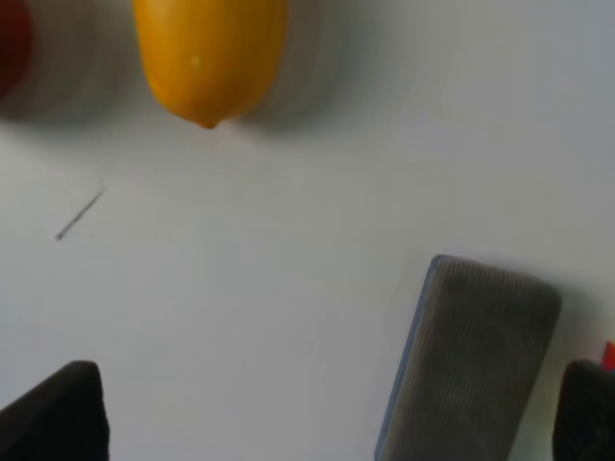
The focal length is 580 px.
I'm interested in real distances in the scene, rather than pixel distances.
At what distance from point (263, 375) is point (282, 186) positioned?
0.314ft

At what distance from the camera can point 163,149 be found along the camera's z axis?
0.276 m

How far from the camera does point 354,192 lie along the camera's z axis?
276mm

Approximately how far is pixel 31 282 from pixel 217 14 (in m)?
0.165

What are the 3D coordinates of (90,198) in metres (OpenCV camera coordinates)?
(-0.105, -0.016, 0.282)

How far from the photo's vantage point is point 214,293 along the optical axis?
0.288 metres

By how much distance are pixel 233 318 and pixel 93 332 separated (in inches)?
2.77

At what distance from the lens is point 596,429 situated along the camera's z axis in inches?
4.45

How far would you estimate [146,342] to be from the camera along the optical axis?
29.4 cm

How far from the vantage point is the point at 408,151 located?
0.896 feet

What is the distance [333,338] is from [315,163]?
87 mm

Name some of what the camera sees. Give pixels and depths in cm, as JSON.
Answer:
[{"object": "block", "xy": [472, 355], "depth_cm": 26.6}]

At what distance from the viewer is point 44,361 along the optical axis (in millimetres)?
298

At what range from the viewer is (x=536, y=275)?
0.919ft

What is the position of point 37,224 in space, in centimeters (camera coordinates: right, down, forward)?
(-13.1, -0.3, 28.5)
